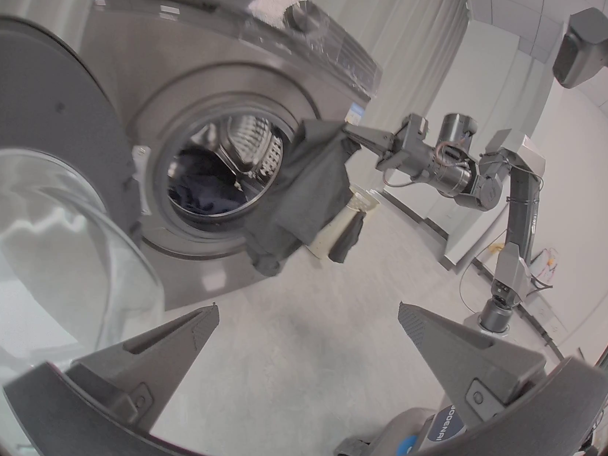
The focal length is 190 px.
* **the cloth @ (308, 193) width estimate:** 11.1 centimeters.
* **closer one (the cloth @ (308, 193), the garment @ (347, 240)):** The cloth.
